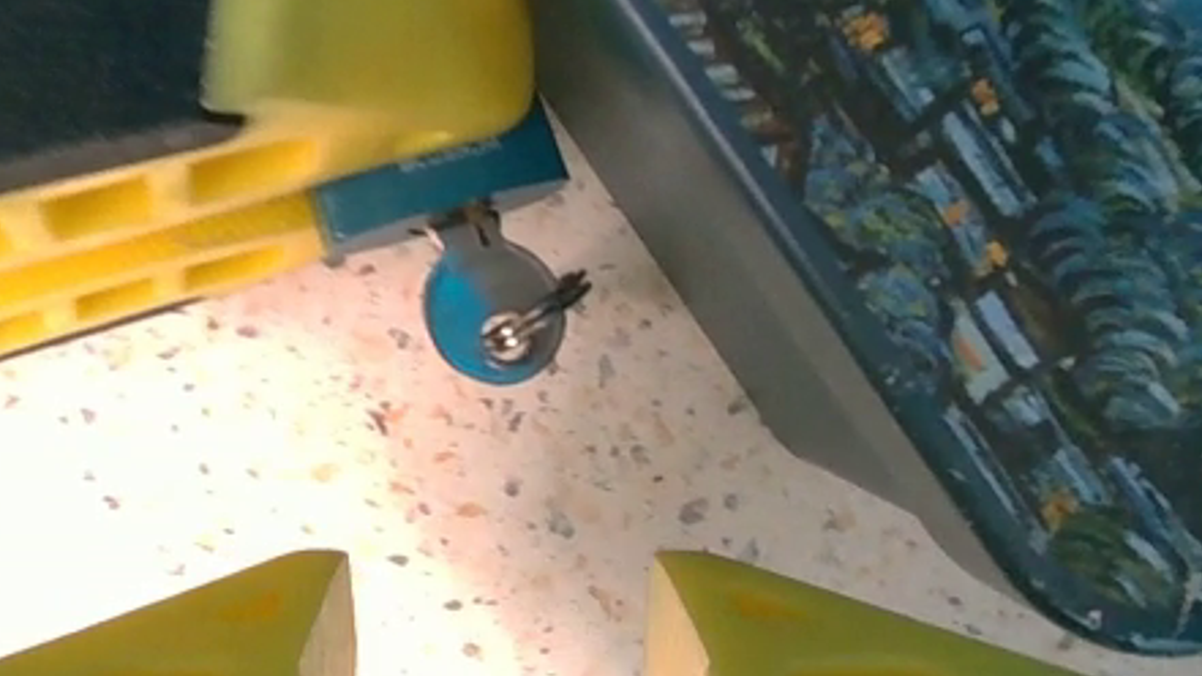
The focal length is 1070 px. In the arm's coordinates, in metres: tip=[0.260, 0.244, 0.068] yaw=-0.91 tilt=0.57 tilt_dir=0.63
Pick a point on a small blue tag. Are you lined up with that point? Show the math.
Small blue tag: pixel (494, 312)
Where the gripper would land: (490, 498)
Offset right in the image ≈ 0.000 m
Offset up in the image ≈ 0.026 m
Image right, in the arm's axes = (cos(yaw), sin(yaw)) = (cos(-0.91), sin(-0.91)) = (0.614, -0.790)
Image up, in the arm's axes = (-sin(yaw), cos(yaw)) = (0.790, 0.614)
Move = offset right * image right + offset up * image up = 0.000 * (0.614, -0.790) + 0.026 * (0.790, 0.614) = (0.021, 0.016) m
Goal = tip + move = (0.260, 0.244) + (0.021, 0.016) = (0.281, 0.260) m
Distance to move = sqrt(0.021^2 + 0.016^2) = 0.026 m
Lined up (within 0.02 m)? 0.026 >= 0.02, so no
